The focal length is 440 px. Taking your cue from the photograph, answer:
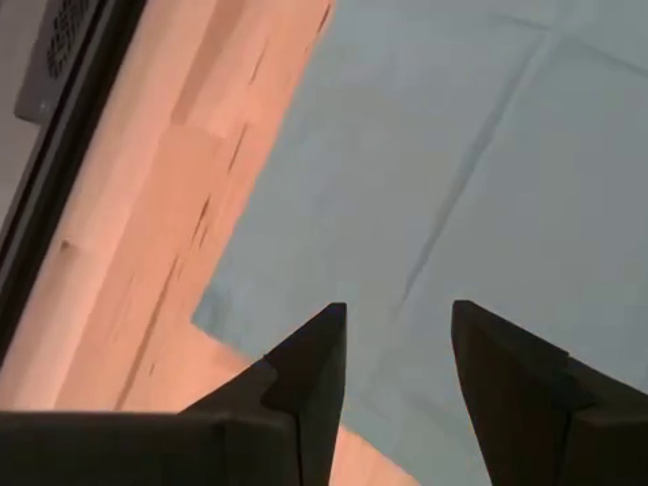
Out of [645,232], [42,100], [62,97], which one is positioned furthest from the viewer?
[42,100]

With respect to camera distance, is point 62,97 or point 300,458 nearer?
point 300,458

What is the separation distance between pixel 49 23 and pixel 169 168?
51.3cm

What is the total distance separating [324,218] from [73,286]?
7.16 inches

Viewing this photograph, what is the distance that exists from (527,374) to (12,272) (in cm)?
33.9

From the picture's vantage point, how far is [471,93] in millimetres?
226

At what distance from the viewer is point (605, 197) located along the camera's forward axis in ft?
0.66

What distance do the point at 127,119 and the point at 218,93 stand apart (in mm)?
68

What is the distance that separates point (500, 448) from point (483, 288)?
0.15 m

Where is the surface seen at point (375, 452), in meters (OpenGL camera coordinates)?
(0.028, -0.113, -0.231)

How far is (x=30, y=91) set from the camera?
24.97 inches

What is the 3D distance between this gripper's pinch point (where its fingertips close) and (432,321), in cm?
12.5

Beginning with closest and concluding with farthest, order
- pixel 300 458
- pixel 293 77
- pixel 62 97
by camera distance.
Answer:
pixel 300 458, pixel 293 77, pixel 62 97

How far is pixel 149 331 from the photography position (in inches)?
11.16

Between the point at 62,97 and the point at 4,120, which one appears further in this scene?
the point at 4,120

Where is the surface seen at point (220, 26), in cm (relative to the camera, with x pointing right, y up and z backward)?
(-6.4, 13.6, -28.0)

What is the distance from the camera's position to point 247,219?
0.871ft

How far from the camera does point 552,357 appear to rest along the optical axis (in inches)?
2.82

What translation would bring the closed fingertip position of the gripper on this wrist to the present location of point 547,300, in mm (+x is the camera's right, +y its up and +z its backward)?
(92, -8, -100)

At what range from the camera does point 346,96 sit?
0.819ft

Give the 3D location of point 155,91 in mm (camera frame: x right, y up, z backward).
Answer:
(-108, 98, -293)

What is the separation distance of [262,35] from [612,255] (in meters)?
0.23

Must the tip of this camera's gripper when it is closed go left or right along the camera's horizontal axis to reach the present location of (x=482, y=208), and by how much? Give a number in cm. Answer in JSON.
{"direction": "right", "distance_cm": 6.3}

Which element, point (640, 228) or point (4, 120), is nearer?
point (640, 228)

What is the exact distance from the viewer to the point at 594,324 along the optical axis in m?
0.20

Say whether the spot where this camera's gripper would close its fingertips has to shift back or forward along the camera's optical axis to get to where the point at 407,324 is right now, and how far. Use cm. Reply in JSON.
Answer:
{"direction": "forward", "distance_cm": 12.2}

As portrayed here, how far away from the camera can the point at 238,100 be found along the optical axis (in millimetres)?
273
